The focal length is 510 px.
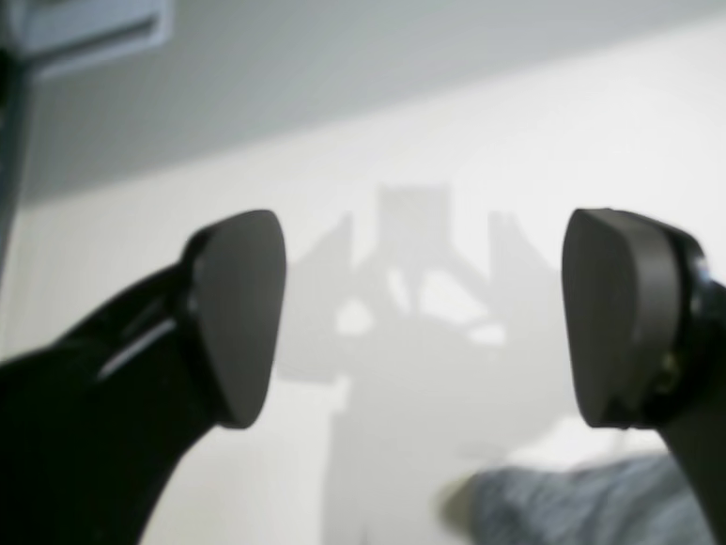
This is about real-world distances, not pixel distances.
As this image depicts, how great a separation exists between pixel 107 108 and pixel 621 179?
344 millimetres

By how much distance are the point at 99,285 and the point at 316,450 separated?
0.610ft

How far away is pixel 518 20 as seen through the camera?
27.1 cm

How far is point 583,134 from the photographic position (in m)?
0.238

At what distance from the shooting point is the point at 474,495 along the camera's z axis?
0.211 metres

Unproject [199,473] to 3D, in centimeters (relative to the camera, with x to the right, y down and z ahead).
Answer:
(-8.4, 10.5, 27.9)

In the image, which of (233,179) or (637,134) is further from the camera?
(233,179)

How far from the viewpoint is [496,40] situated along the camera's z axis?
273 mm

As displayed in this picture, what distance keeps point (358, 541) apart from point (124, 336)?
0.654ft

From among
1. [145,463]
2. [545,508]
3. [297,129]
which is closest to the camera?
[145,463]

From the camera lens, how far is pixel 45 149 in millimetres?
402

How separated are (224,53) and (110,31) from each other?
111 millimetres

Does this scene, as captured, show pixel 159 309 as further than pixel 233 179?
No

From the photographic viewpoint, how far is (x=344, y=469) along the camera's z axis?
0.245 meters

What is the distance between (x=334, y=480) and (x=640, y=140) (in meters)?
0.217

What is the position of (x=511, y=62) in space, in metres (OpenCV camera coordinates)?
(0.080, -0.112, 0.266)

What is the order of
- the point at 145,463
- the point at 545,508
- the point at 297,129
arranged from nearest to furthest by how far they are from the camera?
the point at 145,463
the point at 545,508
the point at 297,129

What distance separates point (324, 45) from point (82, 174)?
190 millimetres

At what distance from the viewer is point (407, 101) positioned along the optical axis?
0.287m

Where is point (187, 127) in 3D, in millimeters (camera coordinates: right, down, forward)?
(-111, -93, 351)

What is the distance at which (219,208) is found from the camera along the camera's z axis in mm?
322

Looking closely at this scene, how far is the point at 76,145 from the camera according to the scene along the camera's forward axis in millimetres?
390
